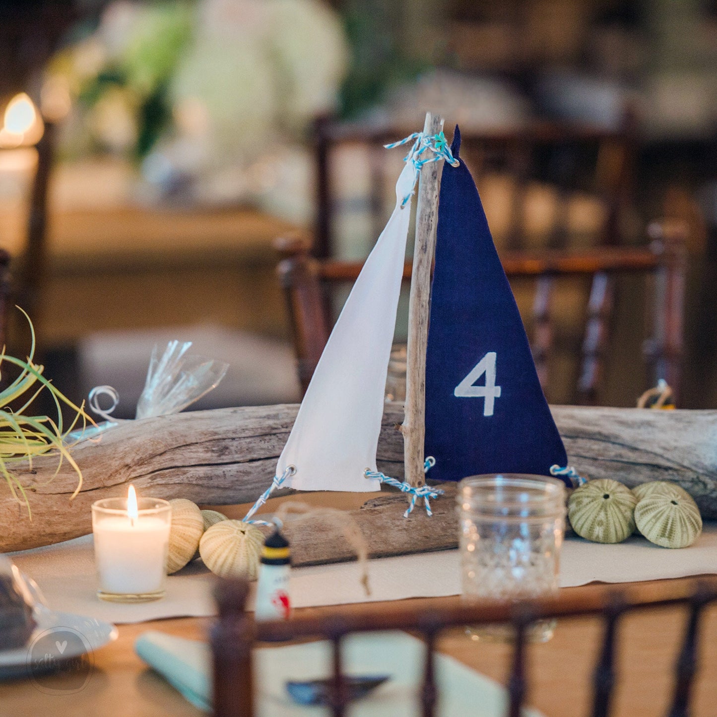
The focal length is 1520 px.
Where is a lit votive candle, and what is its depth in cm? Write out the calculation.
Pixel: (130, 547)
Opposite edges: (130, 602), (132, 485)
Span in the image = sqrt((132 - 130)^2 + (602 - 485)^2) = 117 px
Real span: about 7.3 cm
Depth = focal length * real span / span in the image = 1520 * 7.3 / 117 = 94.8 cm
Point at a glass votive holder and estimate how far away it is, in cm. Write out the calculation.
Pixel: (510, 544)
Opposite edges: (509, 639), (512, 475)
Span in the image = sqrt((512 - 509)^2 + (639 - 475)^2) = 164 px
Real span: about 9.9 cm
Depth = focal length * real span / span in the image = 1520 * 9.9 / 164 = 91.8 cm
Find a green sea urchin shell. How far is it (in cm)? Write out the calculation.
Pixel: (602, 511)
Opposite edges: (568, 504), (634, 518)
Span in the image = sqrt((634 - 568)^2 + (518 - 504)^2) = 67 px
Real span: about 4.8 cm
Depth = focal length * real span / span in the image = 1520 * 4.8 / 67 = 108.9 cm
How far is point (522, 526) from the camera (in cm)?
91.1
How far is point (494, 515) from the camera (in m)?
0.908
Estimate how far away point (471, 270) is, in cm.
104.1
